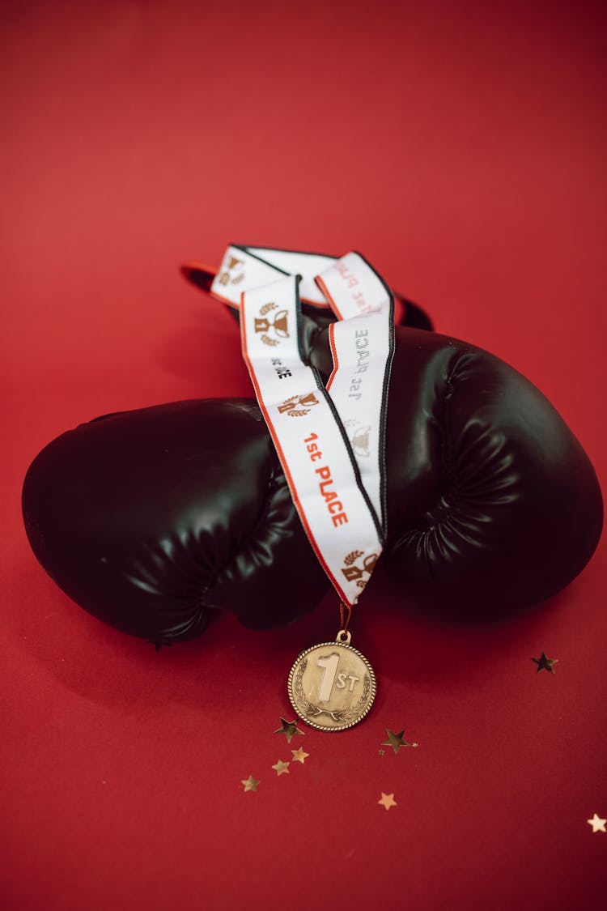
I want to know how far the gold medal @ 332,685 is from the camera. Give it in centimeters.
Maybe 59.1 cm.
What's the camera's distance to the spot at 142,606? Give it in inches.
Estimated at 22.2 in.
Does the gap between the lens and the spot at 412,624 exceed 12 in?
Yes
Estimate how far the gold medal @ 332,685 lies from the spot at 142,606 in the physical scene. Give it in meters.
I'd say 0.116 m.
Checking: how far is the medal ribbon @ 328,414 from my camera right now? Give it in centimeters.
60.2 cm or so.
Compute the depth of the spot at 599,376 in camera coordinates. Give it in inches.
Roughly 31.5 in from the viewpoint.
